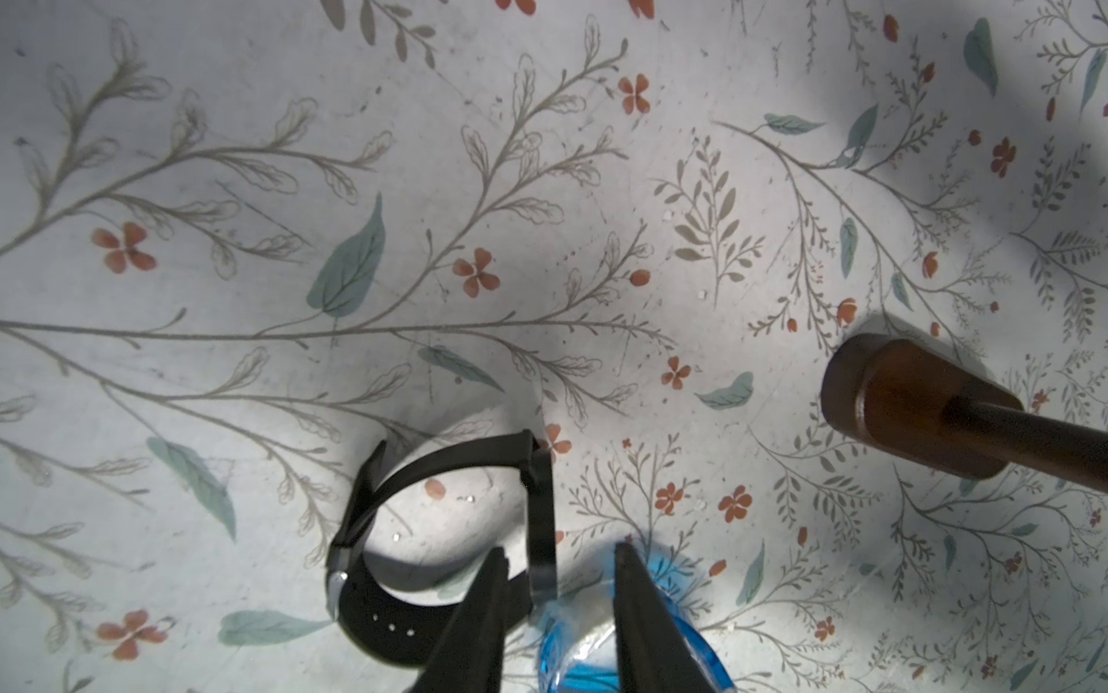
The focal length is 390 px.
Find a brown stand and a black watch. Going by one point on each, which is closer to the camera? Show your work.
Brown stand: pixel (902, 400), depth ≈ 16.3 cm
Black watch: pixel (394, 629), depth ≈ 12.0 cm
Comparison: 12.0 < 16.3
Answer: black watch
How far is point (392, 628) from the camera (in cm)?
12.0
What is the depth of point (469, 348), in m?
0.125
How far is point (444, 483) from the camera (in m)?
0.130
